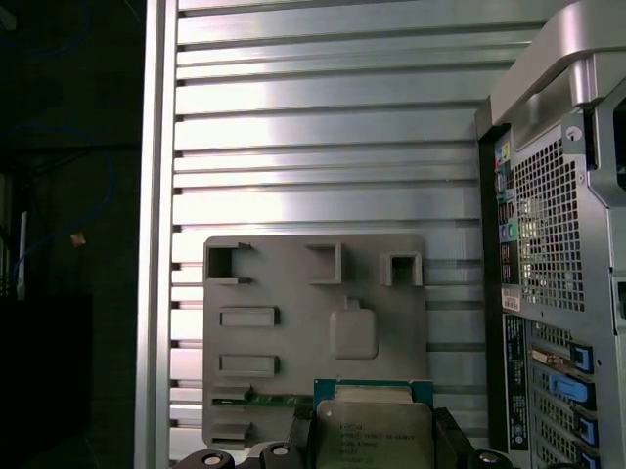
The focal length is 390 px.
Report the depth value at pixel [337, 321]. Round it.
From the lens, pixel [337, 321] is about 24cm away.
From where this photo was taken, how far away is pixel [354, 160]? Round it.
The depth of pixel [354, 160] is 40cm.
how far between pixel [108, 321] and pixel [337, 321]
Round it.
Measured point to point, pixel [108, 321] and pixel [337, 321] are 134cm apart.
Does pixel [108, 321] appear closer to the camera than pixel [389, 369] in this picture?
No
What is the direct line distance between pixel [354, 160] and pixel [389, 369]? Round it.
The distance of pixel [354, 160] from pixel [389, 369] is about 21cm.
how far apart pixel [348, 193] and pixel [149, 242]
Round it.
Measured in 3D, the distance from pixel [348, 193] to pixel [149, 242] is 22cm.
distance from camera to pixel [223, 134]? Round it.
Measured from the camera, pixel [223, 134] is 42cm away.
